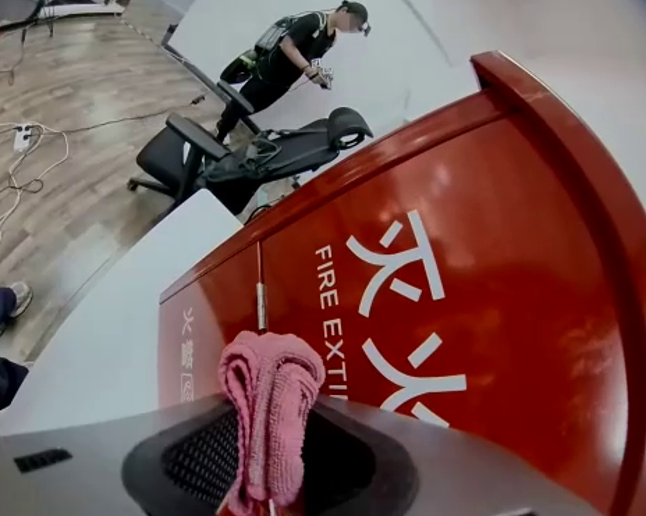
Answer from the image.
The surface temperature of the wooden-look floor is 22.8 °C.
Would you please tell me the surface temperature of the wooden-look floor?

22.8 °C

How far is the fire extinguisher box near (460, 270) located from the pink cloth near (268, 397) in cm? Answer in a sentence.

The distance of the fire extinguisher box near (460, 270) from the pink cloth near (268, 397) is about 9.6 cm.

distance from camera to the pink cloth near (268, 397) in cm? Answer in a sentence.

The z-distance from the camera to the pink cloth near (268, 397) is 7.1 cm.

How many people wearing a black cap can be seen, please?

There is one person wearing a black cap.

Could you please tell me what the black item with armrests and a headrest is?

An office chair

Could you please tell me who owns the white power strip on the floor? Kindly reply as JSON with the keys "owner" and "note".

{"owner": null, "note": "The photo does not show who owns the power strip, so I can't tell."}

